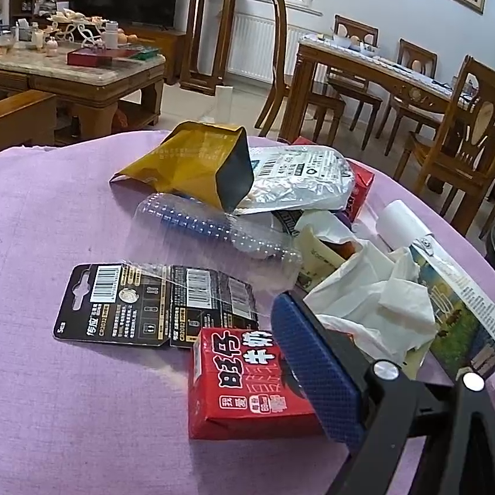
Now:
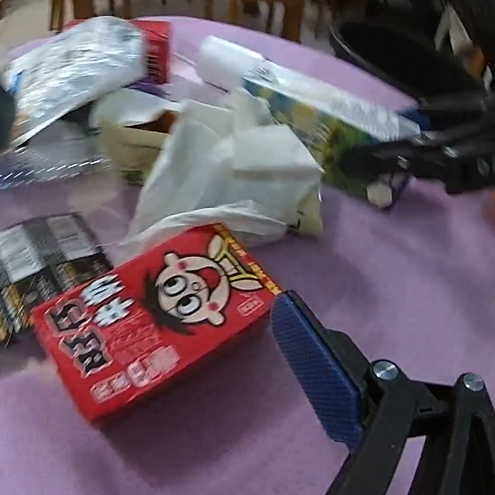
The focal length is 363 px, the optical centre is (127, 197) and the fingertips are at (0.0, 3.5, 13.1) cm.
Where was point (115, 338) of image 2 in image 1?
[251, 374]
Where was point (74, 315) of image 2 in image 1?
[231, 346]
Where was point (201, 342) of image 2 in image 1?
[305, 405]
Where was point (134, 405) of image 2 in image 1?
[233, 429]
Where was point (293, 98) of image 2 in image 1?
[439, 274]
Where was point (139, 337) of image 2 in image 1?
[267, 381]
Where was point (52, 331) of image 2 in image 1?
[212, 347]
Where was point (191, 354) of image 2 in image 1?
[295, 409]
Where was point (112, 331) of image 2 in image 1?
[251, 368]
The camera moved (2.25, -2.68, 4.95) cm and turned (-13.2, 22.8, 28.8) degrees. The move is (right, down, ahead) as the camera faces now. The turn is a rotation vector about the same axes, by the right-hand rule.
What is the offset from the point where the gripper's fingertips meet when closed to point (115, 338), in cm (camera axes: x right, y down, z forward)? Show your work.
Same point in image 1: (251, 374)
Lens distortion: noticeable, but triangulation still works here
Without the rotation = (251, 374) rotated by (13.2, -22.8, -28.8) degrees = (144, 236)
Shift in y = 236 − 338 = -102 px
Pixels from centre = 236 − 197 = 39 px
Depth = (focal length × move down − pixels from centre × move ahead) ÷ shift = (363 × (-2.68) − 39 × 4.95) ÷ (-102) = (-972.84 − 193.05) ÷ (-102) = -1165.89 ÷ (-102) = 11.4 cm
Right of the camera ≈ -0.4 cm
Down from the camera ≈ 4.7 cm
Offset = (right, down, depth) − fingertips = (-0.4, 4.7, 11.4) − (0.0, 3.5, 13.1) = (-0.4, 1.2, -1.7) cm
Is that point where the fingertips would close? yes
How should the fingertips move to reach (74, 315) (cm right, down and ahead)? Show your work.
Same point in image 1: (231, 346)
Lens distortion: noticeable, but triangulation still works here
Without the rotation = (231, 346) rotated by (13.2, -22.8, -28.8) degrees = (120, 226)
Shift in y = 226 − 315 = -89 px
Pixels from centre = 226 − 197 = 29 px
Depth = (focal length × move down − pixels from centre × move ahead) ÷ shift = (363 × (-2.68) − 29 × 4.95) ÷ (-89) = (-972.84 − 143.55) ÷ (-89) = -1116.39 ÷ (-89) = 12.5 cm
Right of the camera ≈ -1.9 cm
Down from the camera ≈ 4.3 cm
Offset = (right, down, depth) − fingertips = (-1.9, 4.3, 12.5) − (0.0, 3.5, 13.1) = (-1.9, 0.8, -0.6) cm
Is that point where the fingertips would close? yes
